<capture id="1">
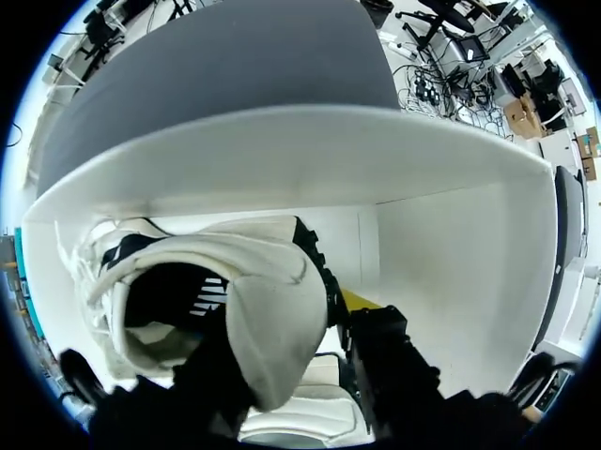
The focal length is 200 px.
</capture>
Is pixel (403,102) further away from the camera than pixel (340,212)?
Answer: yes
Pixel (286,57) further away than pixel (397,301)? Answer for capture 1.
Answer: yes
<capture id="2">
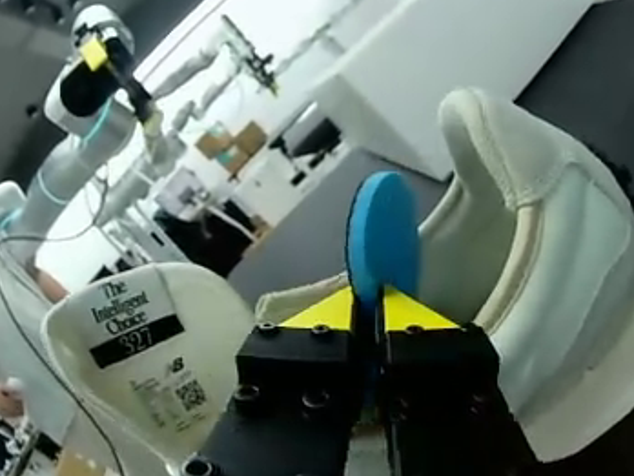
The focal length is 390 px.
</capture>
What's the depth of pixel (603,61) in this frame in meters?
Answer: Pixel (603,61) sits about 0.24 m away.
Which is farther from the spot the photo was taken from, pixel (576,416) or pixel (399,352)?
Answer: That would be pixel (576,416).
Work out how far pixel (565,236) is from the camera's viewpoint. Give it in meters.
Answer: 0.09 m, roughly.
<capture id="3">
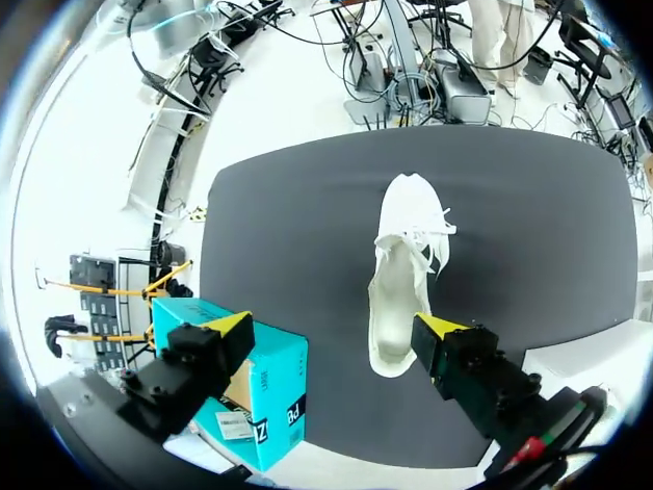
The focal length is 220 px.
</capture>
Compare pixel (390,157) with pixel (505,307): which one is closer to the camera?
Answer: Pixel (505,307), by the look of it.
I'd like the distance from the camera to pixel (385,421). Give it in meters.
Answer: It's 0.30 m away.
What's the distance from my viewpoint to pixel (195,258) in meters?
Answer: It's about 1.86 m away.
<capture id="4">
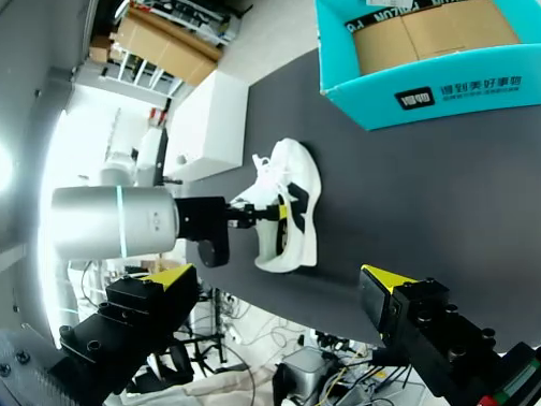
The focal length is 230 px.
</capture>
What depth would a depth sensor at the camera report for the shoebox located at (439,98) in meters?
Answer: That's 0.24 m.
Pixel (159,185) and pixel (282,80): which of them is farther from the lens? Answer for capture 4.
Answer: Pixel (159,185), by depth.
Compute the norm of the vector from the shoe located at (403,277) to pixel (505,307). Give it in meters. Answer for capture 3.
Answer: I'd say 0.20 m.
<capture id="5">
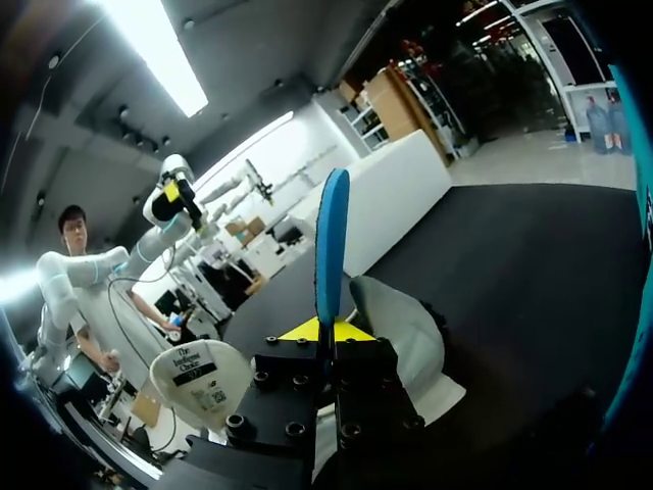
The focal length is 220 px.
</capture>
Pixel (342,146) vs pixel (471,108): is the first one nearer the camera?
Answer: no
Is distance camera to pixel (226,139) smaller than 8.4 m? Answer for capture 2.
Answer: yes
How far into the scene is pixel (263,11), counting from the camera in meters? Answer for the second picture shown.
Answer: Around 4.01 m.
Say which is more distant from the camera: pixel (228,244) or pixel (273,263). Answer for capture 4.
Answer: Pixel (273,263) is more distant.
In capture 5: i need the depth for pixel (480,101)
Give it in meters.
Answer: That's 2.52 m.
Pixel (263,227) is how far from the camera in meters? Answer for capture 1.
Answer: It's roughly 0.14 m from the lens.
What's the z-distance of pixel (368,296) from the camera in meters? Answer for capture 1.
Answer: It's 0.15 m away.
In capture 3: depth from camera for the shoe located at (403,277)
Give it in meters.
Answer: About 0.25 m from the camera.
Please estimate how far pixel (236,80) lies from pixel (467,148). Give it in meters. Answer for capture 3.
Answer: Somewhere around 3.14 m.
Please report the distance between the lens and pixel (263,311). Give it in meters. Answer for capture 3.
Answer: Estimated at 0.45 m.
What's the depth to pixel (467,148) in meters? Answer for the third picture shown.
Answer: I'd say 0.30 m.
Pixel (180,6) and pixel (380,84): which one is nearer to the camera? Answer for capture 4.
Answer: I'd say pixel (380,84).
